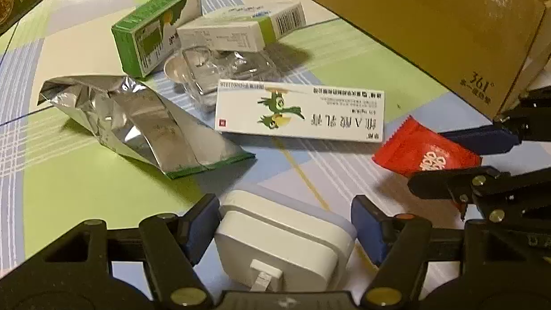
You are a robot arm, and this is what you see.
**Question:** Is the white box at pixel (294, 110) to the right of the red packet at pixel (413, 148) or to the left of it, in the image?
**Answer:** Left.

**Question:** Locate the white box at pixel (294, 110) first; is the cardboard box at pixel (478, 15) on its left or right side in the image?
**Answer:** Right.

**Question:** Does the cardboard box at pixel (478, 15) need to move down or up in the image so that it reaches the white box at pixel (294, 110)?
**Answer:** Down.

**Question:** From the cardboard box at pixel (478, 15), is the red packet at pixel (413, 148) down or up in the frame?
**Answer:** Down.

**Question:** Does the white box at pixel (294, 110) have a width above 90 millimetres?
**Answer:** No.

